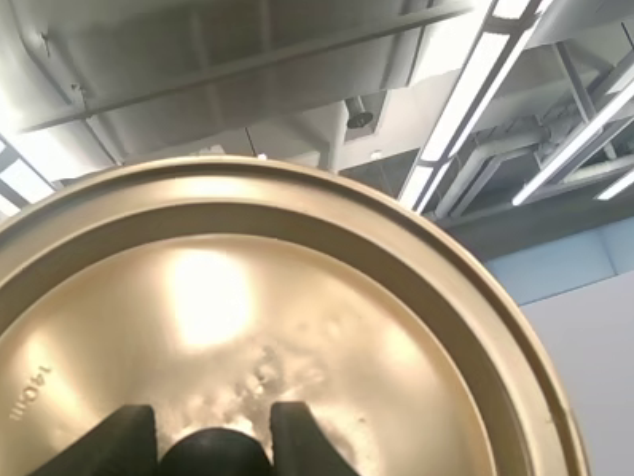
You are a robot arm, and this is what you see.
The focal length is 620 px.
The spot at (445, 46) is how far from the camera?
I'd estimate 260 cm.
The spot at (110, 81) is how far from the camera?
I'd estimate 217 cm.
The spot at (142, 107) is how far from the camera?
I'd estimate 237 cm.
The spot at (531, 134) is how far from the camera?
I'd estimate 443 cm.
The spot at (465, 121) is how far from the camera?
I'd estimate 297 cm.
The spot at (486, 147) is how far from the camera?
I'd estimate 439 cm.
